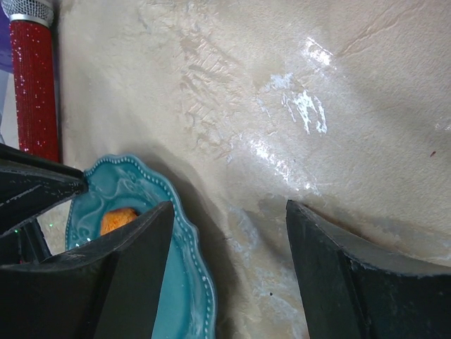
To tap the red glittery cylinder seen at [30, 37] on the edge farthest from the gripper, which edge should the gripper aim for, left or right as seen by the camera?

left

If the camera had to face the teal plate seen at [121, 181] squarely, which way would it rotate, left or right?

left

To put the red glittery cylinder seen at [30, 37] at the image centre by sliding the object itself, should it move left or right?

right

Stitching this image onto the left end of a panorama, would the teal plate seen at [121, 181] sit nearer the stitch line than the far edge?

no

